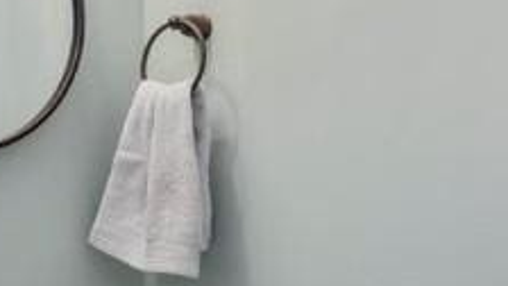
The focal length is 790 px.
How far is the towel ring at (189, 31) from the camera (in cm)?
143.1
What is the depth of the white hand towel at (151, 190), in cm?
136.7
